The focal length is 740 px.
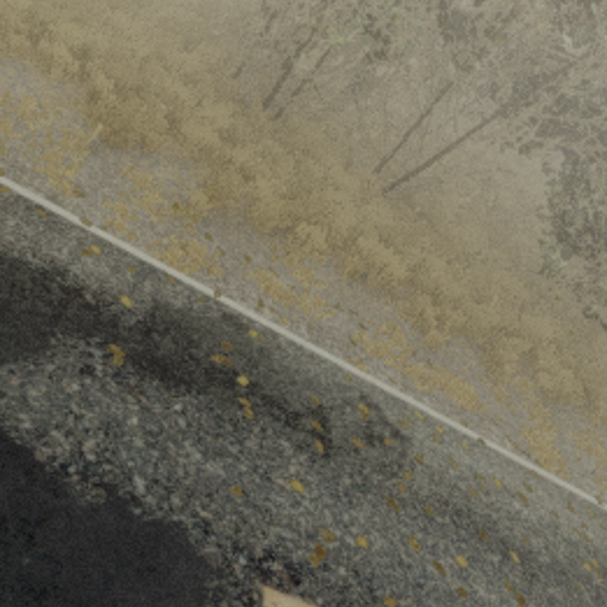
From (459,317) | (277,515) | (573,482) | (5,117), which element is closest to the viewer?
(277,515)

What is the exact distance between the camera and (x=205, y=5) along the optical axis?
16051 millimetres

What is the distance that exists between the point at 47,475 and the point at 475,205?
48.2 ft

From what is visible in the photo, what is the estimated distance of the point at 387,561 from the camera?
22.1ft

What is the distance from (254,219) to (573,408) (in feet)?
22.2

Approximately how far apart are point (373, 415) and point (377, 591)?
8.05ft

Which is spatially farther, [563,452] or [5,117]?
[563,452]

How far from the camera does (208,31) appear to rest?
579 inches

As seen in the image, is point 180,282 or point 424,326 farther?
point 424,326

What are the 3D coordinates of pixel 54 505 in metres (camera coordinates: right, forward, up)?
(-1.69, 4.90, -1.36)

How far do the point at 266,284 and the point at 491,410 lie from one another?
4.02 m

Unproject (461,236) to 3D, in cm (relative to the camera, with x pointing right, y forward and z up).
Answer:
(318, 1560, 140)

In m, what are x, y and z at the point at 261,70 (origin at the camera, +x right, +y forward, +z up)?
(-0.87, 14.59, 4.61)

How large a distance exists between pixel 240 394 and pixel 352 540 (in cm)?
168

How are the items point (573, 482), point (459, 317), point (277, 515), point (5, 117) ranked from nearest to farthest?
point (277, 515), point (5, 117), point (573, 482), point (459, 317)

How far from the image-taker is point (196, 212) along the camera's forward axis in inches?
373

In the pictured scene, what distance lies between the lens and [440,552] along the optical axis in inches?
290

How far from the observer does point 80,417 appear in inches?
221

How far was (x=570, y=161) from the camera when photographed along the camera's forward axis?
1705 cm

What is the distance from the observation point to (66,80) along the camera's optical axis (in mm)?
9905

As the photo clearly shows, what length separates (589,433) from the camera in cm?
1285

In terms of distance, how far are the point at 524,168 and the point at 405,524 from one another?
69.7ft

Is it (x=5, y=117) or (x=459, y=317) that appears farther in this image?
(x=459, y=317)
